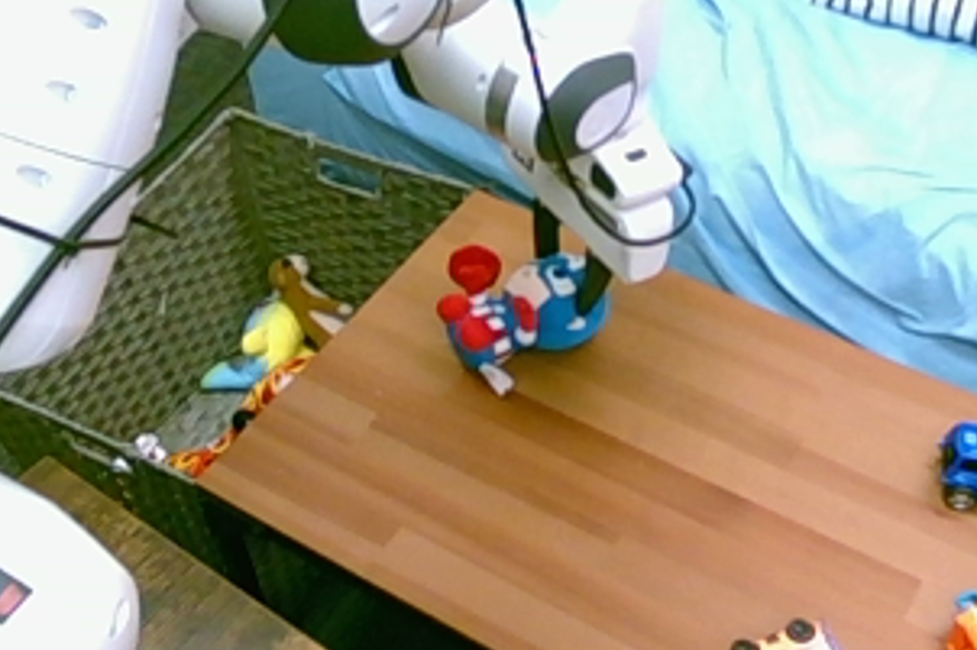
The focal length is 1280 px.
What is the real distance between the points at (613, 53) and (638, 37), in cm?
3.6
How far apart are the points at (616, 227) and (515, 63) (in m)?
0.200
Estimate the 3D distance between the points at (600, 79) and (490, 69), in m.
0.080
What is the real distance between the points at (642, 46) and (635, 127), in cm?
8.3
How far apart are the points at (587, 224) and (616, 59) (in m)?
0.200
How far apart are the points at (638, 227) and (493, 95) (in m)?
0.183
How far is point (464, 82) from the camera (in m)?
0.939
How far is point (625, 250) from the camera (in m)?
1.064
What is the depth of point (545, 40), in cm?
92.6
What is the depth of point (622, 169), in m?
1.025
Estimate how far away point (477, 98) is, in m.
0.938
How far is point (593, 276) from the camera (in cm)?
114.3
